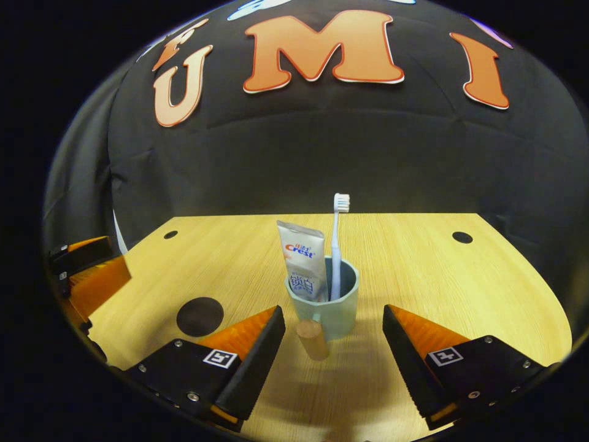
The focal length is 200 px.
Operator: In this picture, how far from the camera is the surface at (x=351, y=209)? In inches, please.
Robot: 19.9 inches
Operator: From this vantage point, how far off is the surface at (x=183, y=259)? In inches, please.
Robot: 16.7 inches
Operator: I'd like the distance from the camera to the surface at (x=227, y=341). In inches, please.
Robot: 3.7 inches
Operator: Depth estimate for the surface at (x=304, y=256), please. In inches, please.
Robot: 6.3 inches
